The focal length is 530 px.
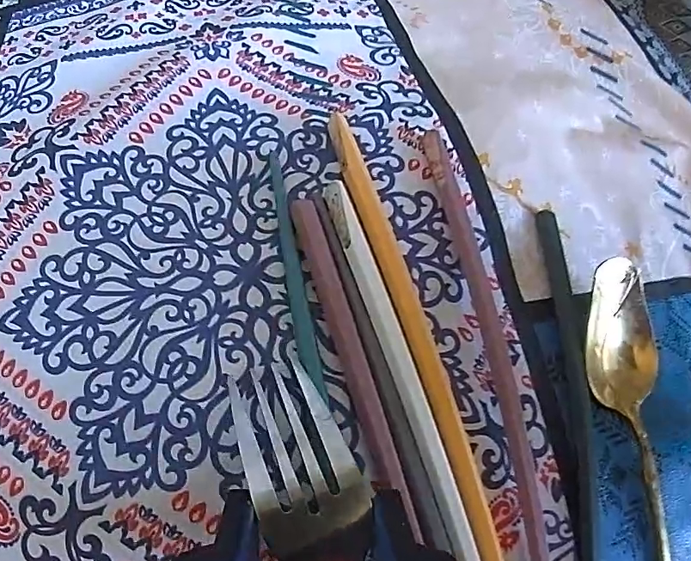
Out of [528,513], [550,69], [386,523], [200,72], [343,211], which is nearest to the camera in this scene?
[386,523]

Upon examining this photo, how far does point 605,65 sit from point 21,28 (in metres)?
0.268

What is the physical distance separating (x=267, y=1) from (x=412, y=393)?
17.2 cm

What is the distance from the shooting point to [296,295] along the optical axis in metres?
0.143

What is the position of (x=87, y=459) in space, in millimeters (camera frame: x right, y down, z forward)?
(-65, 43, 116)

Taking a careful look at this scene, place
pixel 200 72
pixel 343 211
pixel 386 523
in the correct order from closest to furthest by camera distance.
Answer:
pixel 386 523
pixel 343 211
pixel 200 72

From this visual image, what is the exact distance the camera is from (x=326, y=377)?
0.137m

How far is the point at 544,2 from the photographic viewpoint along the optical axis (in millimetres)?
252

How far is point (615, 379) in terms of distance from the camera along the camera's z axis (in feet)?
0.484

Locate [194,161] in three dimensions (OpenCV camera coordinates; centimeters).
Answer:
(-4.7, -3.9, 16.1)

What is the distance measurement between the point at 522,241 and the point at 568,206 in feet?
0.099

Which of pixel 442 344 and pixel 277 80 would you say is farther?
pixel 277 80

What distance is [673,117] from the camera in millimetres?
223

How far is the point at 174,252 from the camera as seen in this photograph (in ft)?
0.477

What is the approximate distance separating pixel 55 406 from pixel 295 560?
2.90 inches

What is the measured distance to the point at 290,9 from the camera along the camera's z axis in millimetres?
201

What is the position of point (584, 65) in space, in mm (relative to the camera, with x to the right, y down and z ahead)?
(116, -109, 226)

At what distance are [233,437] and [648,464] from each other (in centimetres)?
12.6

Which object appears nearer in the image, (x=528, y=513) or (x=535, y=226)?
(x=528, y=513)

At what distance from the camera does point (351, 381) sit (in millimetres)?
136

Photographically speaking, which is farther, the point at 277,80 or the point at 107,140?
the point at 277,80

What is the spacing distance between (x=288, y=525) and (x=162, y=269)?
0.256ft

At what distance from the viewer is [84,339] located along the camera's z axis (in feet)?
0.425
